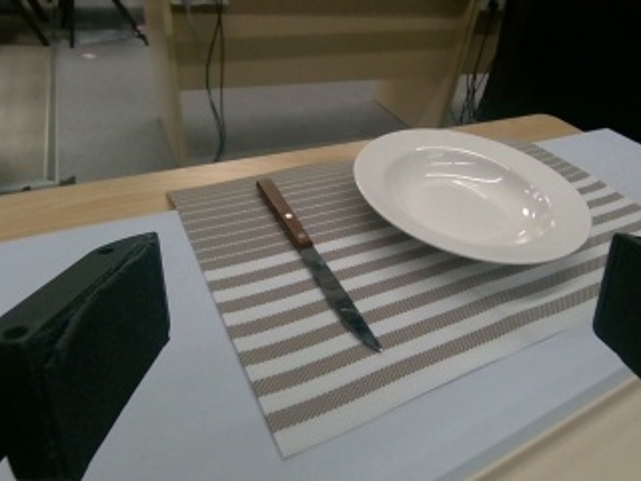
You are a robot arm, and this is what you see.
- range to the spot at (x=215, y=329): 28.7 centimeters
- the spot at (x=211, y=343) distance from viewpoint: 27.9 centimeters
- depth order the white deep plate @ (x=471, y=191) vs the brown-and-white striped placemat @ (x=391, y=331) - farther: the white deep plate
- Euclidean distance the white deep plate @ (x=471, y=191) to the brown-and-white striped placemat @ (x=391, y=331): 20.7 centimeters
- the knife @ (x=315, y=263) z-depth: 34.1 centimeters
